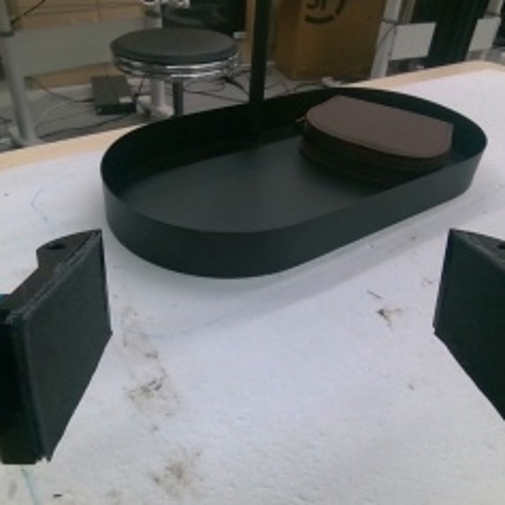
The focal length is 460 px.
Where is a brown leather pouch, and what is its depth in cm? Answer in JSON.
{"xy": [378, 141], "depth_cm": 33.2}
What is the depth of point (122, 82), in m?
2.22
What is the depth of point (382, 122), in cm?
36.2
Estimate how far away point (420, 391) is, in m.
0.19
